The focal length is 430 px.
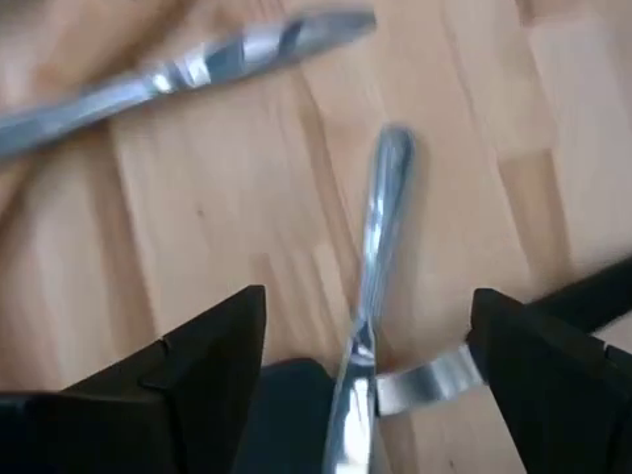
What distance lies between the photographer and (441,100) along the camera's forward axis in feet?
0.725

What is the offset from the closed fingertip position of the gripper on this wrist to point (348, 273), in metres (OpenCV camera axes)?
(0.001, -0.002, 0.100)

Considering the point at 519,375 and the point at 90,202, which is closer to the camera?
the point at 519,375

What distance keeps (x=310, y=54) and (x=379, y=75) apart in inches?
1.48

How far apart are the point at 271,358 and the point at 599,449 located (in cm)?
15.6

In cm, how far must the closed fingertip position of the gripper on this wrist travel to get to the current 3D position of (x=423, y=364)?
10.9

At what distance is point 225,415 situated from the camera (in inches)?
3.14

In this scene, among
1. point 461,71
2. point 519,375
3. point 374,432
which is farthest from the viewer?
point 461,71

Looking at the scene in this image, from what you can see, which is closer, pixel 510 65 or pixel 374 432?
pixel 374 432

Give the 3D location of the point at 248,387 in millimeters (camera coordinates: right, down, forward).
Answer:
(-15, 33, 93)

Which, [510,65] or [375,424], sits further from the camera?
[510,65]

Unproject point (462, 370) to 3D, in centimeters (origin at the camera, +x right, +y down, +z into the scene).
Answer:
(7.1, 6.5, 20.3)

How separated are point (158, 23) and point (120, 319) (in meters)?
0.146

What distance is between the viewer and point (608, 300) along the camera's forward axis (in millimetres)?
195

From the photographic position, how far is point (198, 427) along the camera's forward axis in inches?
2.69

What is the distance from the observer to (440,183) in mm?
216

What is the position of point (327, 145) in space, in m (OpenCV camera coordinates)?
(0.006, -0.046, 0.215)

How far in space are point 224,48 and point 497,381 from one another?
19.5 centimetres

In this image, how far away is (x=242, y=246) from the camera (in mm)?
207

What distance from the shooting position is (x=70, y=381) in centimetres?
19.5

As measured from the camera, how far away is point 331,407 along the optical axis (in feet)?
0.626

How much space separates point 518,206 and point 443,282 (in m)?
0.057

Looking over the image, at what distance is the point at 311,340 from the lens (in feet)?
0.668

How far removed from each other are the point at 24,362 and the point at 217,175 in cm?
12.1

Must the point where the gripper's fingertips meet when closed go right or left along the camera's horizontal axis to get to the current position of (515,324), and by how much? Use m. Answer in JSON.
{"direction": "right", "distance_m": 0.025}

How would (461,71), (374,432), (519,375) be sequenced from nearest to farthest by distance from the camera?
1. (519,375)
2. (374,432)
3. (461,71)

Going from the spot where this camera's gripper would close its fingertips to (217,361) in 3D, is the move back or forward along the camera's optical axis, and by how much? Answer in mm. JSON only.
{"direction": "back", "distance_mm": 34}
